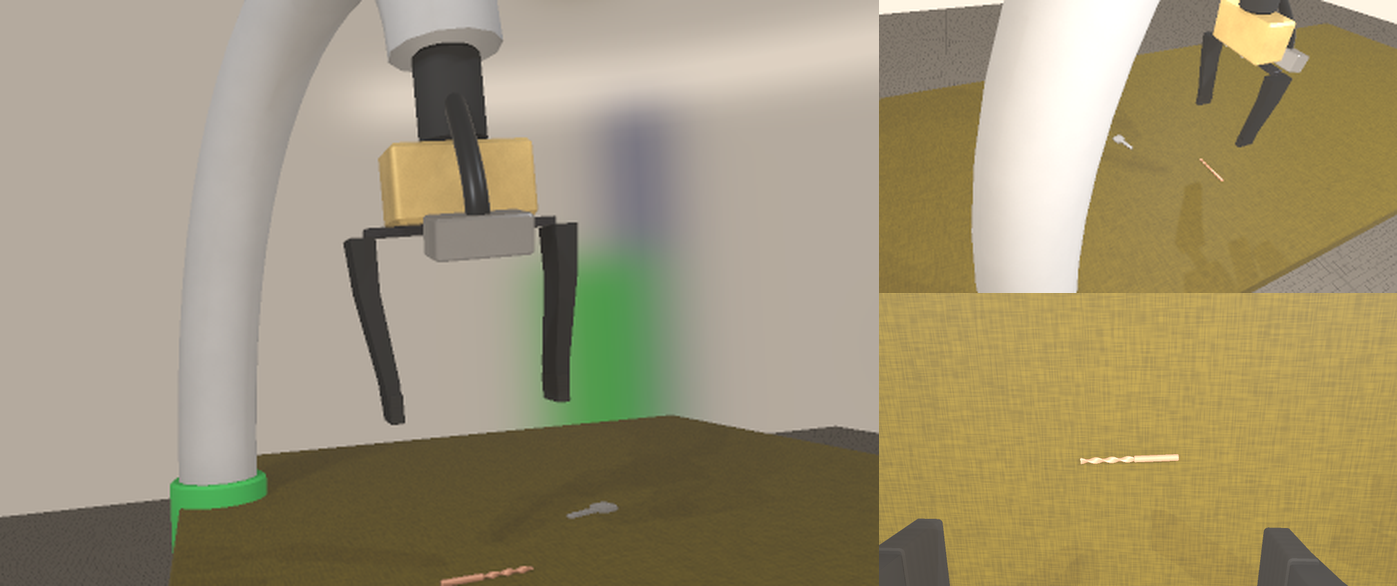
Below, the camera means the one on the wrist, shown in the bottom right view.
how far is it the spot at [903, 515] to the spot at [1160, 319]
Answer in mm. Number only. 217
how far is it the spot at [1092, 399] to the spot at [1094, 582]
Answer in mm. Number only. 129
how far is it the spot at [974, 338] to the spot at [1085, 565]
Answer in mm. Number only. 163
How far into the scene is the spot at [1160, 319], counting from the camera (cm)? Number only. 18.5
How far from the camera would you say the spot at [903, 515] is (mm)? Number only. 224
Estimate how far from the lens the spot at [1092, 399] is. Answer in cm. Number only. 19.8
